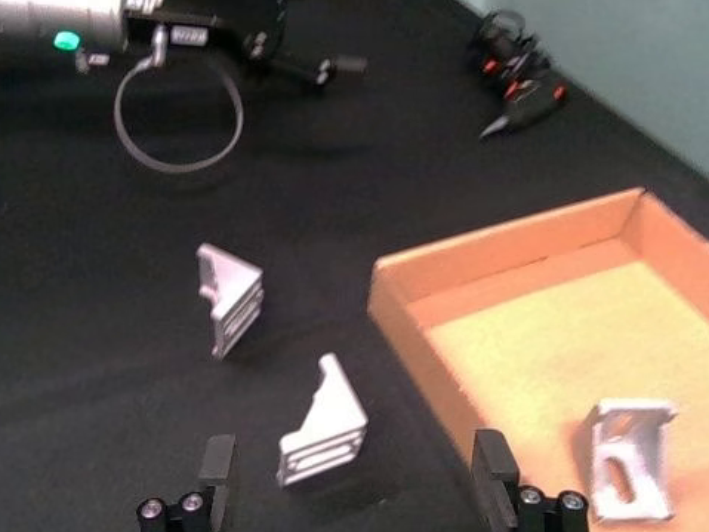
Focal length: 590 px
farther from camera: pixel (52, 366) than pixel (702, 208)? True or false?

False

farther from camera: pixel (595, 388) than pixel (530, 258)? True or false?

False

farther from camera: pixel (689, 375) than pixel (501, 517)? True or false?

True

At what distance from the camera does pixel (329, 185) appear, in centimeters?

42.8

